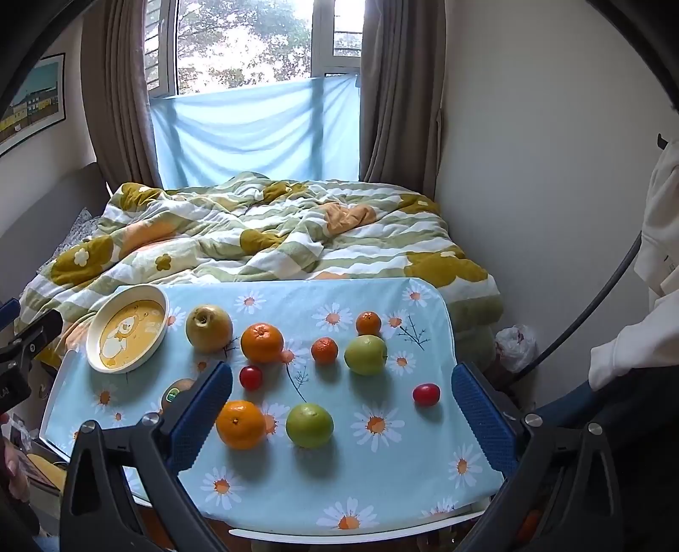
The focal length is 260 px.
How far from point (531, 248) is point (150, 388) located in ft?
3.250

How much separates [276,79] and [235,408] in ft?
5.297

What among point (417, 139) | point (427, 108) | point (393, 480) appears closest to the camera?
point (393, 480)

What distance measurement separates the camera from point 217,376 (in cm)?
9.7

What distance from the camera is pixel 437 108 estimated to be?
1.039 meters

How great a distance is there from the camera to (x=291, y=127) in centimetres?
130.2

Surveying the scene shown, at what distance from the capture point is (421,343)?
375 mm

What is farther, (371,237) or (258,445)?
(371,237)

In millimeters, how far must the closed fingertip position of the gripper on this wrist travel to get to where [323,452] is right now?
200

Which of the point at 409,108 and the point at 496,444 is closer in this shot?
the point at 496,444

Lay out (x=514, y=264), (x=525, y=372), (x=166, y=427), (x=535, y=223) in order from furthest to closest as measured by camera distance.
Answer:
(x=514, y=264) > (x=535, y=223) > (x=525, y=372) > (x=166, y=427)

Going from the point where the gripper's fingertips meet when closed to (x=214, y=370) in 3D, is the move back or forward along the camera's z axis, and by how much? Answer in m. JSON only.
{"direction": "back", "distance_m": 0.032}

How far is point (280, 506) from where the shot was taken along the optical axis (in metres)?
0.204

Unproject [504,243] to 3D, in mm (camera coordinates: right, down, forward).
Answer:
(593, -164, 791)

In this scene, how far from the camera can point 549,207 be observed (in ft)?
1.777

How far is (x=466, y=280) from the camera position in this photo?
23.23 inches

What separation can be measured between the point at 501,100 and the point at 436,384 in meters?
0.977

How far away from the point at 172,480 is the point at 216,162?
1.729 meters

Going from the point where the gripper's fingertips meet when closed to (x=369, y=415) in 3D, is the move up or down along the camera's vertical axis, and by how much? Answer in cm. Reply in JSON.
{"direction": "down", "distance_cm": 11.9}

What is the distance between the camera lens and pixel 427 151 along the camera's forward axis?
121.8cm

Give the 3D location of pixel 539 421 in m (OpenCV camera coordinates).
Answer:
(0.067, 0.044, 0.059)

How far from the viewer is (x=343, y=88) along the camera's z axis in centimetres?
116.4

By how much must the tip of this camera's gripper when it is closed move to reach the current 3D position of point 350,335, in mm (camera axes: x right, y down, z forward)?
(16, 32, 257)

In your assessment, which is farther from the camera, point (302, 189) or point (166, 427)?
point (302, 189)

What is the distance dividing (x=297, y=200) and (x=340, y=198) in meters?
0.199

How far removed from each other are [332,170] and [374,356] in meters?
1.460

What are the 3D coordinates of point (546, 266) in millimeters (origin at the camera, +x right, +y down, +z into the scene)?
(610, -69, 585)
